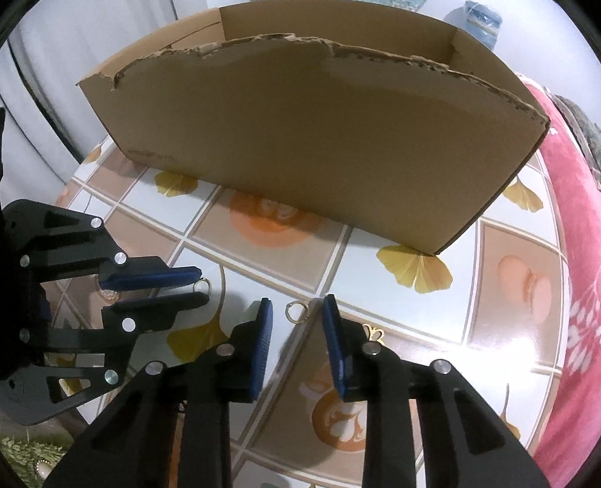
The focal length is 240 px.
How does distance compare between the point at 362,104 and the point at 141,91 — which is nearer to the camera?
the point at 362,104

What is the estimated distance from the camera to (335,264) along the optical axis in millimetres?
139

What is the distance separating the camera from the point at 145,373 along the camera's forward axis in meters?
0.059

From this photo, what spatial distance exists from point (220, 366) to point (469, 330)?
0.139 metres

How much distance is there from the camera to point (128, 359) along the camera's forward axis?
0.266ft

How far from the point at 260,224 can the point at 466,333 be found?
0.493ft

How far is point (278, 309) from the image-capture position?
12.8 centimetres

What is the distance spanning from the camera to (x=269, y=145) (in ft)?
0.366

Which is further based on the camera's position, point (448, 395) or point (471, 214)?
point (471, 214)

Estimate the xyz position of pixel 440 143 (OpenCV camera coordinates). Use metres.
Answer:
(0.052, -0.037, 0.071)

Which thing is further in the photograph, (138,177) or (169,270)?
(138,177)

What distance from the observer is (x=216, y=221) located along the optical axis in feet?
0.511

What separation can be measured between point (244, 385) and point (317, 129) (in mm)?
99

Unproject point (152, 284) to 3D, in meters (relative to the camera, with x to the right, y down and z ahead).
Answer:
(-0.081, 0.022, 0.112)

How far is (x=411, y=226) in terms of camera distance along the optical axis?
0.401 ft

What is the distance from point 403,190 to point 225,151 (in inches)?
3.94

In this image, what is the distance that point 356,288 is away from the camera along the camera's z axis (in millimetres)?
132
